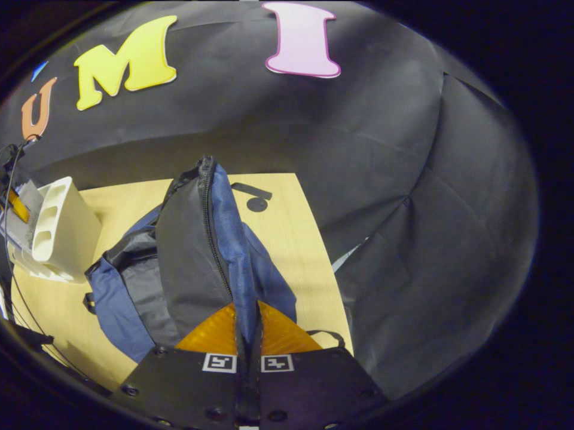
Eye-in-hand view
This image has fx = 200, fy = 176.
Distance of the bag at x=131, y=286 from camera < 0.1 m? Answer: No
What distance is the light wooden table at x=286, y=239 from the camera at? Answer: Maybe 46.6 cm.
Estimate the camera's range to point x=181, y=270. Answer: Roughly 15.7 cm.
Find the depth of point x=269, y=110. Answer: The camera is 42.7 cm from point x=269, y=110.
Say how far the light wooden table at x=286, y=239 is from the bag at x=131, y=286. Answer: Looks like 37.1 cm.
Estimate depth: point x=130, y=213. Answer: 43.4 cm, roughly.
